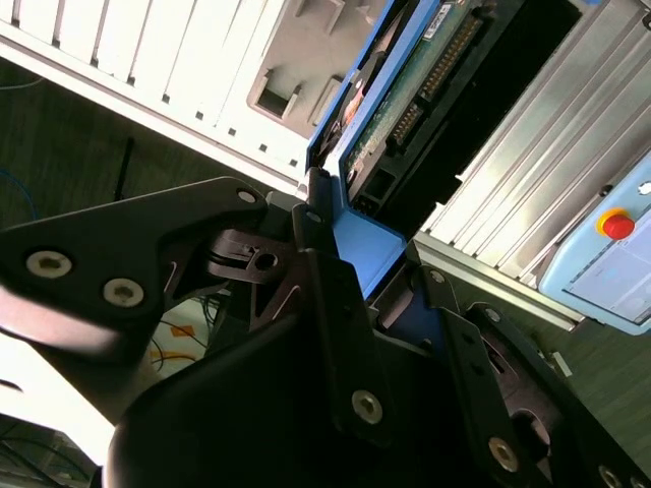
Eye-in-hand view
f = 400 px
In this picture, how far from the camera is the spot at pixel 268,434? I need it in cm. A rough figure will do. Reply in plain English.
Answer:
From where the picture was taken, the spot at pixel 268,434 is about 6 centimeters away.
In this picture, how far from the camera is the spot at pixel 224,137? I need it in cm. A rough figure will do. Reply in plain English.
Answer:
From where the picture was taken, the spot at pixel 224,137 is about 47 centimeters away.
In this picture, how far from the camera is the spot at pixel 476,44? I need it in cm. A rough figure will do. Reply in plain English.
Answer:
From where the picture was taken, the spot at pixel 476,44 is about 11 centimeters away.
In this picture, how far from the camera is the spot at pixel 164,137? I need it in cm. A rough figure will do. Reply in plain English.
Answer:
From where the picture was taken, the spot at pixel 164,137 is about 130 centimeters away.
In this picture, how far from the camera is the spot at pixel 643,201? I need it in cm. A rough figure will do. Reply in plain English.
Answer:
From where the picture was taken, the spot at pixel 643,201 is about 46 centimeters away.
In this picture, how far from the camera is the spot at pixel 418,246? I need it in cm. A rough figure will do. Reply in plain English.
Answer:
From where the picture was taken, the spot at pixel 418,246 is about 55 centimeters away.
